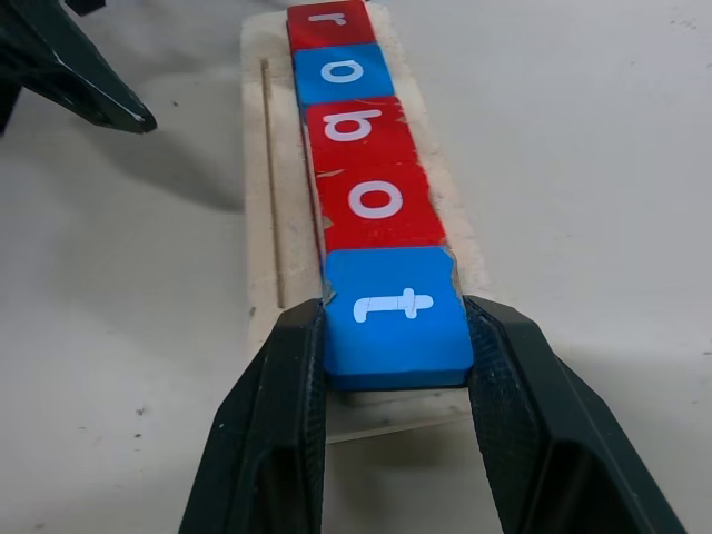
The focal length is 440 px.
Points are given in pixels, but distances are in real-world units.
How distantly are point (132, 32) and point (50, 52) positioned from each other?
0.360 feet

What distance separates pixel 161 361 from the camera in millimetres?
105

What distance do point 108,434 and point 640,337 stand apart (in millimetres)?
126

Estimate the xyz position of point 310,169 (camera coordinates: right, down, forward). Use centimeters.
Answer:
(-1.1, -2.8, 12.6)

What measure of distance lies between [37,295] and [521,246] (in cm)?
13.1

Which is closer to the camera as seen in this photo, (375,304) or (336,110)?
(375,304)

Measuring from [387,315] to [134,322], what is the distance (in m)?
0.066

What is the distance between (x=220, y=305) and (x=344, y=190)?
0.143 ft

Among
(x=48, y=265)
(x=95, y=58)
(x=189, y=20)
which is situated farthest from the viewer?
(x=189, y=20)

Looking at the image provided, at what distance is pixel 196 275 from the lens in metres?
0.116

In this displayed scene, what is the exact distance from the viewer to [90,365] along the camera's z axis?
104 millimetres

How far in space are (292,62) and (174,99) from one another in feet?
0.146

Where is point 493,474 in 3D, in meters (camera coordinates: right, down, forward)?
(0.025, 0.036, 0.076)

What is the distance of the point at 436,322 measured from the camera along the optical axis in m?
0.088

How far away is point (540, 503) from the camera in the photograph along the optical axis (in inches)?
2.47

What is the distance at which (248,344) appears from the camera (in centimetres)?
10.5

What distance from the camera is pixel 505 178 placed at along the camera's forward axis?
0.134 metres

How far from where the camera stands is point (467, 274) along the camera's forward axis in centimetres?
11.2

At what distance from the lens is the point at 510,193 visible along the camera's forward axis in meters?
0.130

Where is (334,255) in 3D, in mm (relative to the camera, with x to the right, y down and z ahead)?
(-4, -3, 100)

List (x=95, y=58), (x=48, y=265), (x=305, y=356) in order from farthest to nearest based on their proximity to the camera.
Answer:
(x=48, y=265) > (x=95, y=58) > (x=305, y=356)

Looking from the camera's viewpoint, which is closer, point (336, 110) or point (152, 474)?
point (152, 474)
